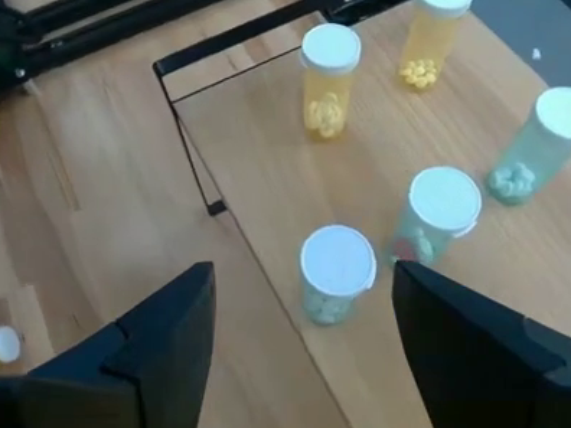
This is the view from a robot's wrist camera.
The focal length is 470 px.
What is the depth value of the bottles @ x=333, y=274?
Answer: 16.3 centimeters or so.
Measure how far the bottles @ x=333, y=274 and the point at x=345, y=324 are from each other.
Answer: I'd say 6.2 centimeters.
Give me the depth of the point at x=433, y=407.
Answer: It's about 8.9 centimeters away.
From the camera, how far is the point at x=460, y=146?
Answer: Approximately 25.4 centimeters.
